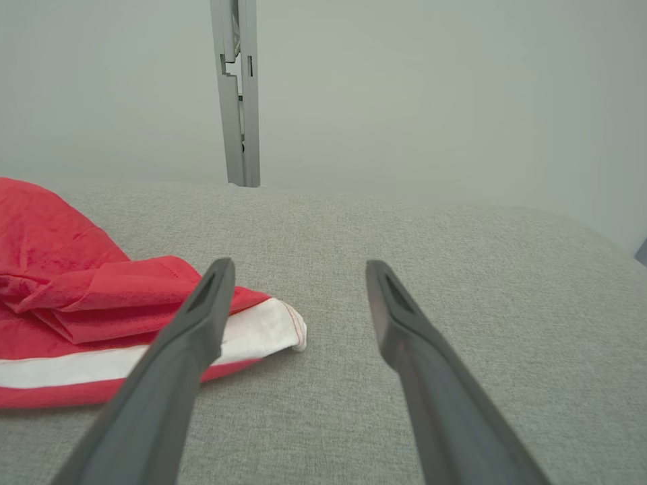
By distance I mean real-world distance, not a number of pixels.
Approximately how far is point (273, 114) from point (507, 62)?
1.447 ft

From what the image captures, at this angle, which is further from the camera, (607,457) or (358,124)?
(358,124)

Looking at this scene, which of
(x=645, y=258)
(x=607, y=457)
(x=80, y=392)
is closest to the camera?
(x=80, y=392)

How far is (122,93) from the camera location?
0.632m

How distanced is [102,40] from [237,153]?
0.325m

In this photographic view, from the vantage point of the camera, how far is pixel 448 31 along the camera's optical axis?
0.600 meters

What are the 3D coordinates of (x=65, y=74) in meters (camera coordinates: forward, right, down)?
(0.606, -0.515, -0.339)

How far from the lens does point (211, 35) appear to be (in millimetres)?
588

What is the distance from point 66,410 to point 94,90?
2.260ft

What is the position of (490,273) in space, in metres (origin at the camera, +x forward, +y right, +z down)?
(0.314, 0.148, 0.027)

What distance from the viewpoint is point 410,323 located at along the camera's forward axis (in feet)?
0.265

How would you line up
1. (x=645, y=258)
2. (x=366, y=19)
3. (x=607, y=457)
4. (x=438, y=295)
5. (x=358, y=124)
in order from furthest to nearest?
(x=645, y=258), (x=358, y=124), (x=366, y=19), (x=438, y=295), (x=607, y=457)

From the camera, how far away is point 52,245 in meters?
0.213

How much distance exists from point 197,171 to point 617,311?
71.7 cm

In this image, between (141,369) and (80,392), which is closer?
(141,369)

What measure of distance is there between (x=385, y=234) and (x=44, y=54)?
2.446 feet

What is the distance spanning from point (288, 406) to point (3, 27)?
86.0cm

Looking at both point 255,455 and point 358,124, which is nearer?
point 255,455

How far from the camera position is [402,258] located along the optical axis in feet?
1.034

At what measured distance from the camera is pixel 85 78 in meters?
0.612

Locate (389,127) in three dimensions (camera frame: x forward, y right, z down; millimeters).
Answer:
(687, 132, -232)

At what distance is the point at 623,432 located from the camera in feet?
0.656

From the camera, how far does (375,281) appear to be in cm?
9.8
